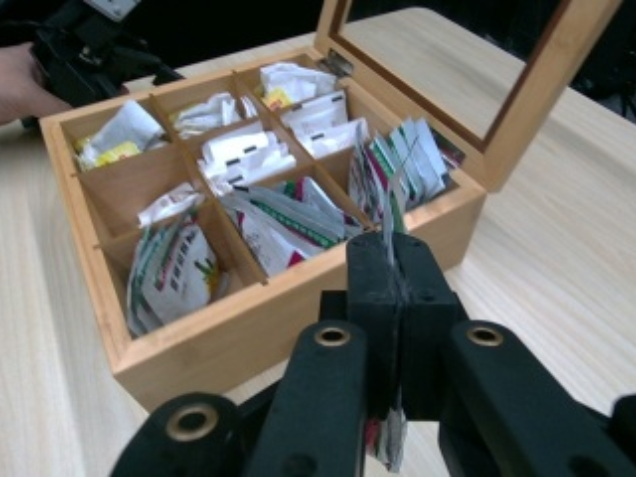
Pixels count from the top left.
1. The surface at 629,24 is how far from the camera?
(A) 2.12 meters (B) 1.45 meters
(B) 1.45 meters
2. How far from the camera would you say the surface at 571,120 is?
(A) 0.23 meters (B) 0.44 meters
(B) 0.44 meters
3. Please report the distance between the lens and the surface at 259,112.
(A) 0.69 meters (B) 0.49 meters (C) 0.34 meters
(C) 0.34 meters
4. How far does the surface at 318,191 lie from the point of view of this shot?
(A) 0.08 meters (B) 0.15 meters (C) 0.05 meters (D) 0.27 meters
(D) 0.27 meters
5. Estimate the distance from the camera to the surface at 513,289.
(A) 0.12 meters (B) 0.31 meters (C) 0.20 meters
(B) 0.31 meters
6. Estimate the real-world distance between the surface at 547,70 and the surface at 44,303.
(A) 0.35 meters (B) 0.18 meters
(A) 0.35 meters
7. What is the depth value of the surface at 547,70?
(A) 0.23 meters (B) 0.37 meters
(A) 0.23 meters
